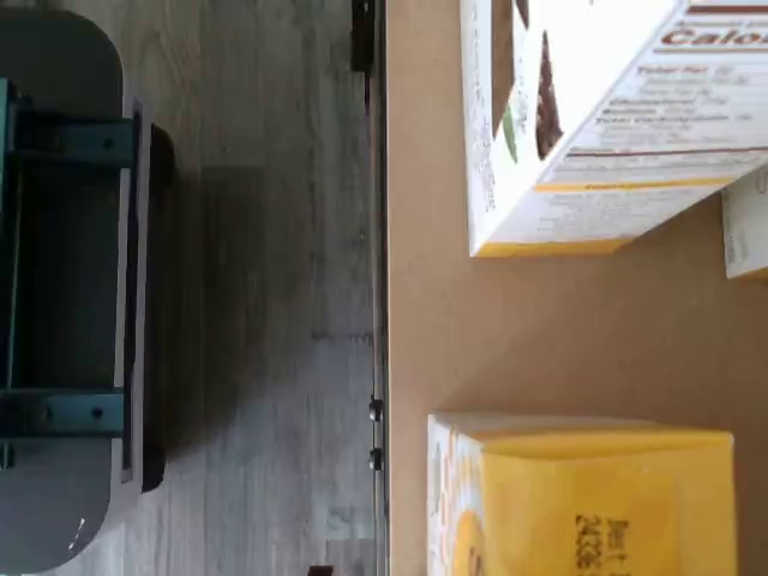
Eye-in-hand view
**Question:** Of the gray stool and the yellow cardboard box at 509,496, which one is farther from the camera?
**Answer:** It's the gray stool.

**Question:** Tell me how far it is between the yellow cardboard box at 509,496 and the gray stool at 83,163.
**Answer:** Best guess: 59.8 cm.

